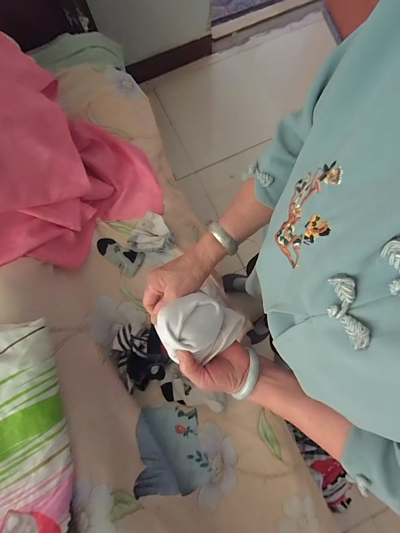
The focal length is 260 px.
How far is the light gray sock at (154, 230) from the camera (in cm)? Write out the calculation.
Endpoints: (128, 240), (174, 239)
Physical size ≈ 13.4 cm
Size in the image = √((174 - 128)² + (240 - 239)²) = 46 px
Depth = focal length · physical size / size in the image = 260 · 13.4 / 46 = 75.7 cm
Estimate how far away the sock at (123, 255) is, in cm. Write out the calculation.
Endpoints: (96, 243), (142, 264)
Physical size ≈ 14.7 cm
Size in the image = √((142 - 96)² + (264 - 243)²) = 51 px
Depth = focal length · physical size / size in the image = 260 · 14.7 / 51 = 74.9 cm
